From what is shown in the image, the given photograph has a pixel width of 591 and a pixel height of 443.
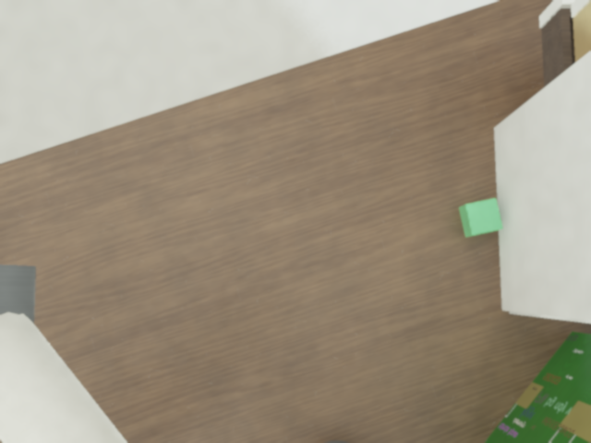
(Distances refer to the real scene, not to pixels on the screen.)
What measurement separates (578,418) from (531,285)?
0.131 meters

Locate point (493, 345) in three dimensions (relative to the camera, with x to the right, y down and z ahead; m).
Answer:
(0.218, 0.137, 0.842)

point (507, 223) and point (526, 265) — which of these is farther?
point (507, 223)

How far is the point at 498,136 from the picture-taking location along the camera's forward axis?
0.847 m

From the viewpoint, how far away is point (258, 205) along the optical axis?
2.805 feet

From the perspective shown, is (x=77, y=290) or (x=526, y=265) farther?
(x=77, y=290)

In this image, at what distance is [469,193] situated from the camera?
85.6 centimetres

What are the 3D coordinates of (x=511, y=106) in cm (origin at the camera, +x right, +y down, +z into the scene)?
(24.4, -13.0, 86.5)

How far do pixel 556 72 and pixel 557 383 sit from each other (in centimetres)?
30.9

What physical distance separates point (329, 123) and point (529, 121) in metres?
0.227

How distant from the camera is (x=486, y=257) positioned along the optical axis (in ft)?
2.789

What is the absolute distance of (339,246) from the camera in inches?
33.50

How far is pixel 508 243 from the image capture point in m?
0.815

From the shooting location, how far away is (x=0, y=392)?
0.436 metres

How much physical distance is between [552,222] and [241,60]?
1.275 metres

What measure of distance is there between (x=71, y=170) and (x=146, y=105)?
3.276ft

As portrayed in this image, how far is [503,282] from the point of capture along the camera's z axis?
83.7 cm

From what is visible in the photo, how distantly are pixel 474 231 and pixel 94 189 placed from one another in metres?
0.420

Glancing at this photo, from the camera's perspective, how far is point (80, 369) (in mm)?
839

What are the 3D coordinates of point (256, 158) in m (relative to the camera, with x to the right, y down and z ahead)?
(-0.044, -0.071, 0.859)
